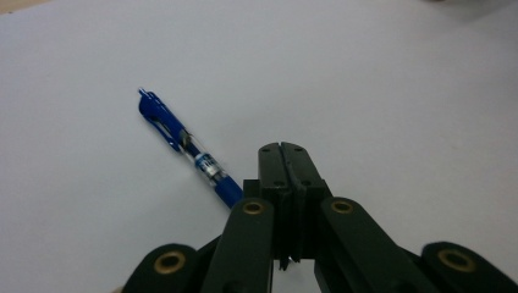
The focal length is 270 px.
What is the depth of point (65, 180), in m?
0.16
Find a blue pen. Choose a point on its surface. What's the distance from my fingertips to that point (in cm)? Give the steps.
Where the fingertips would meet: pixel (281, 164), depth ≈ 11.4 cm
Blue pen: pixel (155, 112), depth ≈ 17.3 cm
Ahead = object depth − fingertip depth = 17.3 − 11.4 = 5.9 cm
Right of the fingertips ≈ -7.7 cm
Down from the fingertips ≈ -3.0 cm
Total distance = √(ahead² + right² + down²) = √(5.9² + (-7.7)² + (-3.0)²) = 10.2 cm
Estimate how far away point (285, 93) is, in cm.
19.2
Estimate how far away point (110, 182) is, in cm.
15.8
